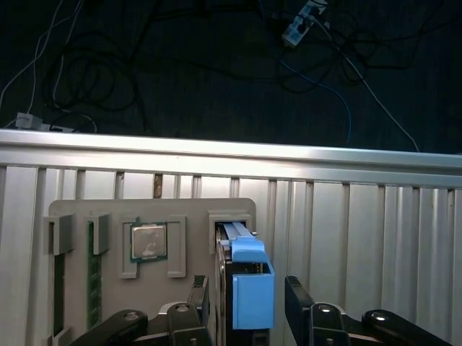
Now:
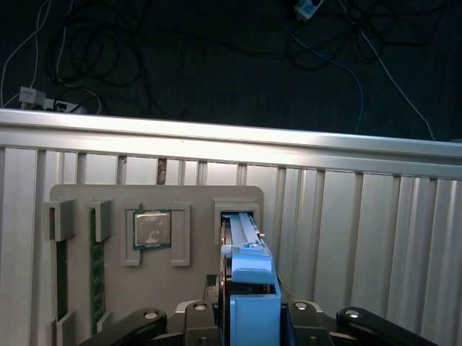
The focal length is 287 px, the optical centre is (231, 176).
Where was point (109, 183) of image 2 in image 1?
[107, 198]
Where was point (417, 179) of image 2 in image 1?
[401, 188]
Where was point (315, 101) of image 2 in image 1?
[305, 121]
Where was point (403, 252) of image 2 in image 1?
[392, 259]
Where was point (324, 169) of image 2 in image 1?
[313, 181]
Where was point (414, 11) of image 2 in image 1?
[393, 38]
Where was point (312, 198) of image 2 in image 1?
[302, 208]
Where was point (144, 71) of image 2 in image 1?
[138, 96]
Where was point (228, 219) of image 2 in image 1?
[222, 226]
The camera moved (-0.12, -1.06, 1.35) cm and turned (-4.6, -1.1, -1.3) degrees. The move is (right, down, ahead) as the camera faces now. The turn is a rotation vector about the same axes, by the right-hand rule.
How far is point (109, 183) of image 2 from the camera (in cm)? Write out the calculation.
In image 1: (107, 198)
Lens distortion: small
With the camera's turn undone = (107, 198) rotated by (4.6, 1.1, 1.3) degrees = (114, 172)
Shift in y = 172 - 183 = -11 px
Pixels from centre = 172 - 176 = -4 px
Depth = (focal length · move down - pixels from centre · move ahead) / shift = (287 · (-1.06) - (-4) · 1.35) / (-11) = (-304.22 - (-5.4)) / (-11) = -298.82 / (-11) = 27.2 cm
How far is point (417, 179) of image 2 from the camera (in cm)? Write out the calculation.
In image 1: (401, 188)
Lens distortion: small
With the camera's turn undone = (401, 188) rotated by (4.6, 1.1, 1.3) degrees = (408, 169)
Shift in y = 169 - 179 = -10 px
Pixels from centre = 169 - 176 = -7 px
Depth = (focal length · move down - pixels from centre · move ahead) / shift = (287 · (-1.06) - (-7) · 1.35) / (-10) = (-304.22 - (-9.45)) / (-10) = -294.77 / (-10) = 29.5 cm
